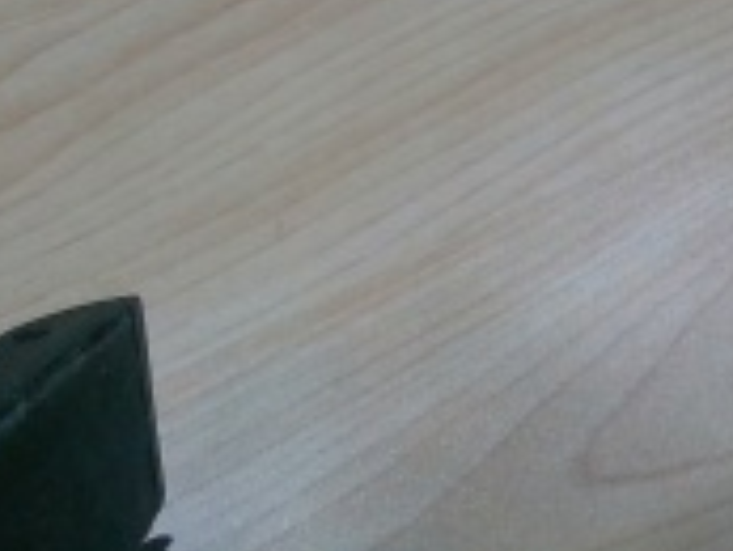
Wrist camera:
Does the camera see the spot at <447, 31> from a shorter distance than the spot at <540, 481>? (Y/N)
N
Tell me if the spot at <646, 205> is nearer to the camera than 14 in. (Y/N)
Y
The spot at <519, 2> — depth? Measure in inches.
7.2 in
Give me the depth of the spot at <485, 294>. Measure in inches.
5.5 in
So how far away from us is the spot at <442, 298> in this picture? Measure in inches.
5.6 in
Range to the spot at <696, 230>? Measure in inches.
5.7 in
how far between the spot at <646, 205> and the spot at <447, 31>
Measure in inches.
2.2 in
